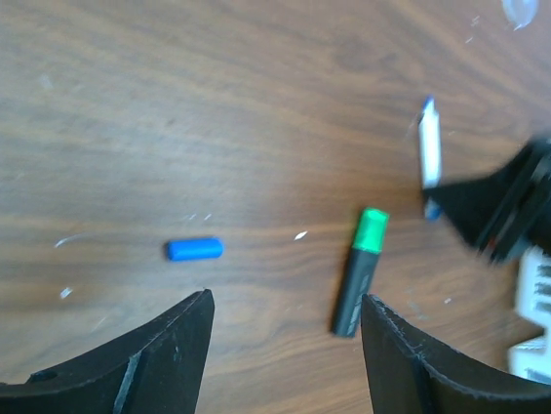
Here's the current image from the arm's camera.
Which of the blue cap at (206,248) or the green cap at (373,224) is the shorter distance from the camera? It looks like the blue cap is nearer.
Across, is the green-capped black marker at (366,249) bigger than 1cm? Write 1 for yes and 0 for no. 1
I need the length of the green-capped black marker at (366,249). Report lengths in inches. 4.1in.
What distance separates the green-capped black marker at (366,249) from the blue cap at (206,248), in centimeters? Close to 13.2cm.
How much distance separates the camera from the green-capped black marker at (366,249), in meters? 0.303m, roughly.
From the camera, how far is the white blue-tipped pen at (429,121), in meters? Close to 0.354m.
